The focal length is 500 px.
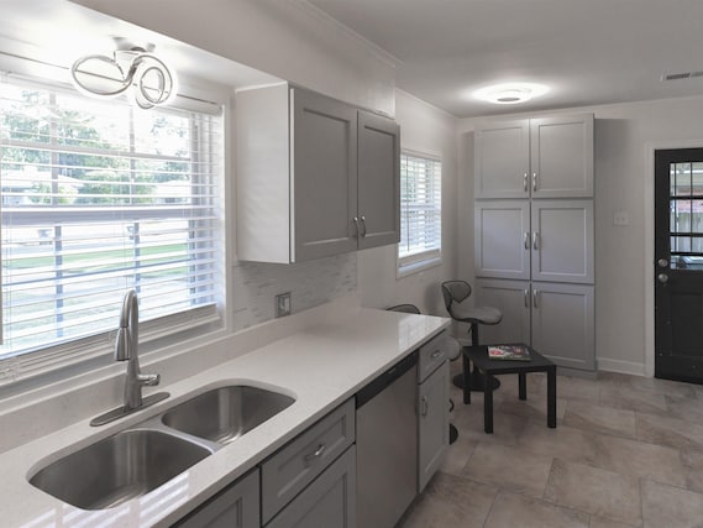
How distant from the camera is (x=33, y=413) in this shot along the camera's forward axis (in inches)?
57.3

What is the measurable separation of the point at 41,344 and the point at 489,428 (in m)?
2.72

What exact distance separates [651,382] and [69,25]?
470 cm

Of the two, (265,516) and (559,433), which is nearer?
(265,516)

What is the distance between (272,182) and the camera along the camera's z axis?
2.08m

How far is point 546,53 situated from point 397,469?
246 centimetres

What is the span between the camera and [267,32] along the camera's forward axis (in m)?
2.04

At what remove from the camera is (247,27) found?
192cm

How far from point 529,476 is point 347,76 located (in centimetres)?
241

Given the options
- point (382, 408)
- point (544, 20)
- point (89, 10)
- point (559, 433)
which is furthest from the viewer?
point (559, 433)

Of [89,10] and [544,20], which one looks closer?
[89,10]

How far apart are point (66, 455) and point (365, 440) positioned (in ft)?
3.34

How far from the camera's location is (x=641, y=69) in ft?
10.9

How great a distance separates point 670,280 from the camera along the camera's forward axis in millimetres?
4242

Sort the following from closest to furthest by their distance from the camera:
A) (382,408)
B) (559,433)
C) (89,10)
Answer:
(89,10) < (382,408) < (559,433)

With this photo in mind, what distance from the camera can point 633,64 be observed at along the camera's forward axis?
126 inches

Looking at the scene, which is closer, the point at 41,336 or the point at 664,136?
the point at 41,336

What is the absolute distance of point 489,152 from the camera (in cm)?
457

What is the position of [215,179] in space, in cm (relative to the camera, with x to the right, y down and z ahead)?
(-58, -36, 214)

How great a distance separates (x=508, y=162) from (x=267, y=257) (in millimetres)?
3086

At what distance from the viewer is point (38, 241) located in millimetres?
1524

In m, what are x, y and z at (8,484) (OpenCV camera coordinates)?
(-0.84, 0.54, 1.24)

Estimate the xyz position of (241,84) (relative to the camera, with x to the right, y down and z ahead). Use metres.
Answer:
(-0.46, -0.75, 2.10)
